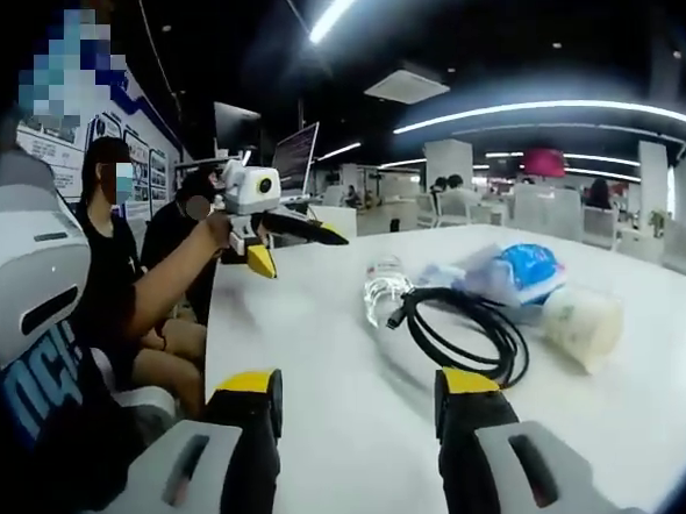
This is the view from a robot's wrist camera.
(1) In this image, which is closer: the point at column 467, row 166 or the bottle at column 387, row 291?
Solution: The bottle at column 387, row 291.
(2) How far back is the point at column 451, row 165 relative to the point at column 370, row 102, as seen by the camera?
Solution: About 100 cm.
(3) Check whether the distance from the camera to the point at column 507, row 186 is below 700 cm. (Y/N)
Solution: Y.
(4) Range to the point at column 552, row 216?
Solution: About 104 cm.
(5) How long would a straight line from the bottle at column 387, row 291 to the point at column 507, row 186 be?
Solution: About 395 cm.
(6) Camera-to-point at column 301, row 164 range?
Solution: About 76 cm.
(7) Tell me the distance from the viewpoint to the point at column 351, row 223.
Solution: About 226 cm.
